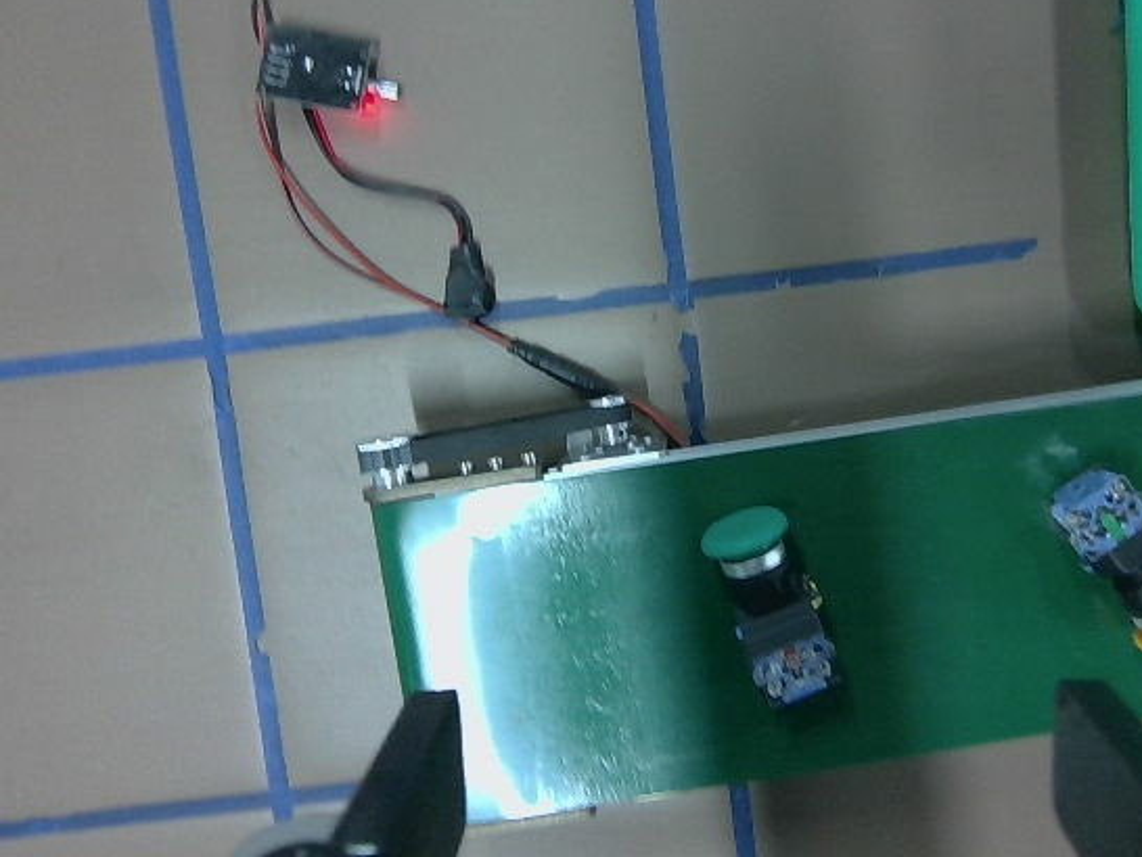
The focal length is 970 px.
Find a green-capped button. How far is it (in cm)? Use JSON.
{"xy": [749, 531], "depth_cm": 42.7}
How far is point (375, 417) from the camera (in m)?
0.498
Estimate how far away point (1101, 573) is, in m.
0.425
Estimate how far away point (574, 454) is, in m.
0.449
